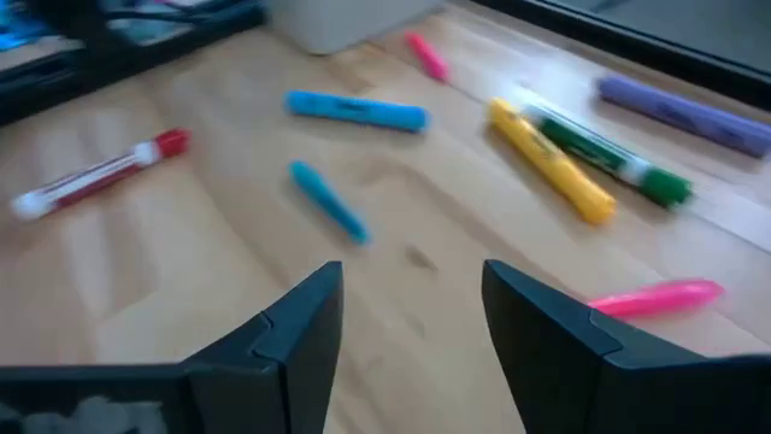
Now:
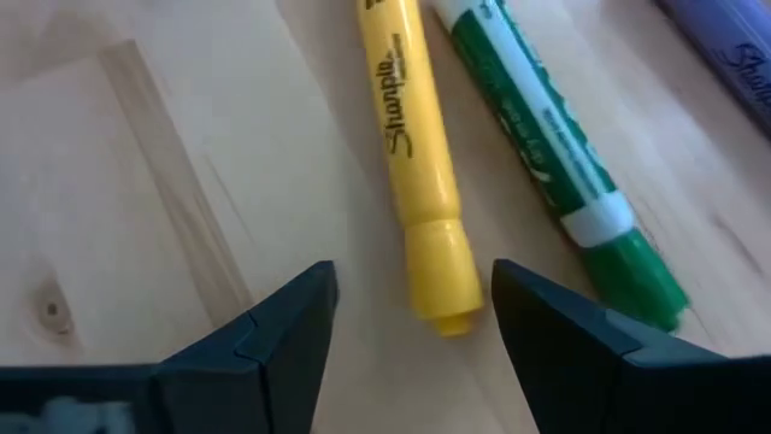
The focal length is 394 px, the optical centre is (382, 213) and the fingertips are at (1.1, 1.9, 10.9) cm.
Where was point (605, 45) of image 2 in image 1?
[595, 120]
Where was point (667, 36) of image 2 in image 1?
[625, 112]
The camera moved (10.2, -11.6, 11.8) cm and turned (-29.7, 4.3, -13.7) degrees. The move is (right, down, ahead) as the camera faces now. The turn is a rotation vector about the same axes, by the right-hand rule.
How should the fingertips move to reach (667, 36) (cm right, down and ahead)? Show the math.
Same point in image 1: (625, 112)
Lens distortion: small
Corrected for the turn = (625, 112) rotated by (29.7, -4.3, 13.7) degrees = (693, -68)
Parallax in y = -68 - 36 = -104 px
Pixels from centre = -68 - 213 = -281 px
Depth = (focal length · move down - pixels from centre · move ahead) / parallax = (394 · (-11.6) - (-281) · 11.8) / (-104) = (-4570.4 - (-3315.8)) / (-104) = -1254.6 / (-104) = 12.1 cm
Right of the camera ≈ 8.9 cm
Down from the camera ≈ -5.5 cm
From the fingertips = (right, down, depth) - fingertips = (8.9, -5.5, 12.1) - (1.1, 1.9, 10.9) = (7.8, -7.4, 1.2) cm
Between the fingers? no
